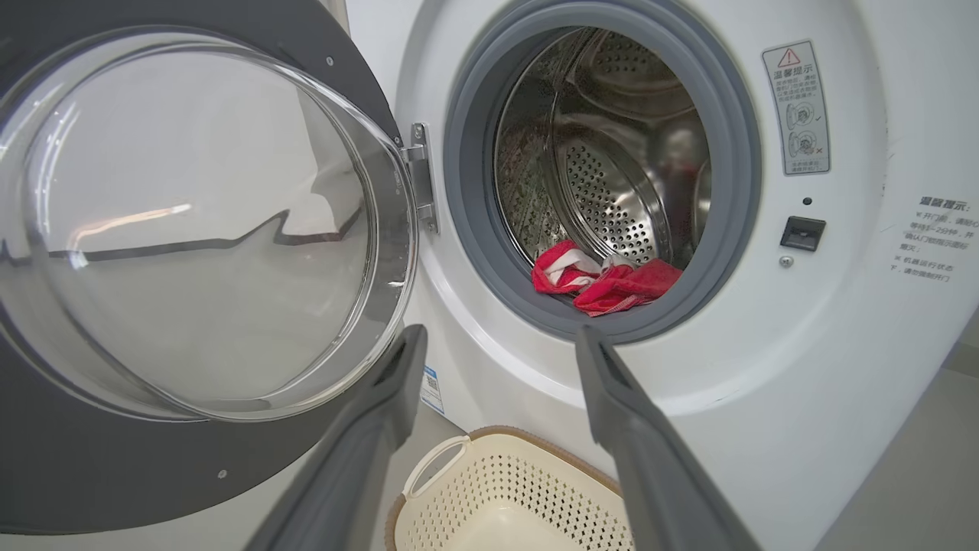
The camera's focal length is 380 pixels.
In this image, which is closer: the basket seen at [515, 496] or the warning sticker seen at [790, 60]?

I'd say the warning sticker.

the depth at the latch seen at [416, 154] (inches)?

Roughly 18.8 inches from the viewpoint.

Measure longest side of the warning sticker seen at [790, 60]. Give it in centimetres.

That's around 8.2 centimetres.

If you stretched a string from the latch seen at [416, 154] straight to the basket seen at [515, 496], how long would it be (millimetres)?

Roughly 523 millimetres.

